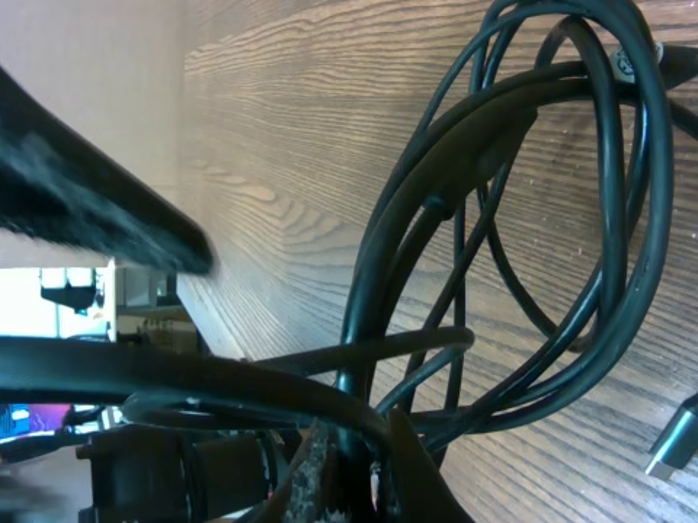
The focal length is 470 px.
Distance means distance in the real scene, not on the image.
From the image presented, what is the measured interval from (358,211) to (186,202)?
0.56 metres

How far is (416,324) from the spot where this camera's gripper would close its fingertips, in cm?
18.7

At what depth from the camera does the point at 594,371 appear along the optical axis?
0.10m

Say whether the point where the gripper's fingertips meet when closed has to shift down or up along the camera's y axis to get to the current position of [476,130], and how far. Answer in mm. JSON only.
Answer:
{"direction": "up", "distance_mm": 61}

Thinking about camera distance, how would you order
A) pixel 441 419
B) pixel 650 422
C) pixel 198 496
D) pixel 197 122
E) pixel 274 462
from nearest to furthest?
pixel 441 419 → pixel 650 422 → pixel 198 496 → pixel 274 462 → pixel 197 122

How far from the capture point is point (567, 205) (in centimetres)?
19.0

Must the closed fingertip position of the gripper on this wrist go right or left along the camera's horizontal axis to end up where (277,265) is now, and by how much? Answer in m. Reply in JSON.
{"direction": "left", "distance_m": 0.076}

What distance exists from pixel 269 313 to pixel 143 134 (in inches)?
19.54

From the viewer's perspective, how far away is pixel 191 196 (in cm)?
78.8

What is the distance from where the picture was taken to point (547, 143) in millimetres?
198

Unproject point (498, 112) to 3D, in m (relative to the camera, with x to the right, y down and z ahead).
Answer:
(0.031, -0.031, 0.096)

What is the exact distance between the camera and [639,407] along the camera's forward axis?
16.6cm

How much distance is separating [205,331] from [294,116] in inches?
16.34

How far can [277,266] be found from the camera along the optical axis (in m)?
0.47

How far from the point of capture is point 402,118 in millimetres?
287

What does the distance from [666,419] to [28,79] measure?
0.88 m

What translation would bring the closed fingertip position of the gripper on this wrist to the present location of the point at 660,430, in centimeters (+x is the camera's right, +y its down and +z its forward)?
(10.5, 2.6, 6.5)

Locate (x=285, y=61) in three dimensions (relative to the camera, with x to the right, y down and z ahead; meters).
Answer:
(-0.058, -0.185, 0.439)

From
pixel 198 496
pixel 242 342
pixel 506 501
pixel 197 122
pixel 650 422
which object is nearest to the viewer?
pixel 650 422

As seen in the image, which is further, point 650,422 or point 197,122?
point 197,122

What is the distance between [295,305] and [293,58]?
0.22 metres

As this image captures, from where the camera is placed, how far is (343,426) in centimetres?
7.2

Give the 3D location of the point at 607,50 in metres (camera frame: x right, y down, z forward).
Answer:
(0.098, -0.081, 0.172)

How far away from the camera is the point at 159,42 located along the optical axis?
0.79 meters

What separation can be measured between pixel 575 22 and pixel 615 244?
0.168ft

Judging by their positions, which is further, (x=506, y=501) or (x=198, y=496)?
(x=198, y=496)

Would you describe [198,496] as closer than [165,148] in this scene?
Yes
